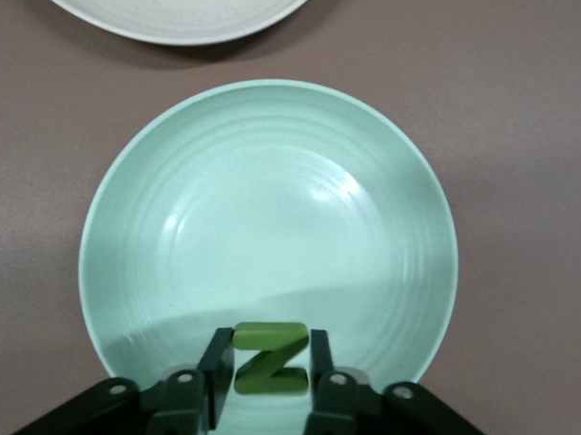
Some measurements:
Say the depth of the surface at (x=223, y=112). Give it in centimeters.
19.3 cm

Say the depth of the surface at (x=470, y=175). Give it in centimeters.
23.2 cm

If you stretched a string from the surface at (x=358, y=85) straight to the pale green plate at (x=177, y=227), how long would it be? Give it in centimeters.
13.5 cm

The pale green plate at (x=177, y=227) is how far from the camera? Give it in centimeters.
20.5 cm

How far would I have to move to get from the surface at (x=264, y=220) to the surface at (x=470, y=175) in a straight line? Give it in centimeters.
13.3 cm

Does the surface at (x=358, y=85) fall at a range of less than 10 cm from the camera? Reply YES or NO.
NO

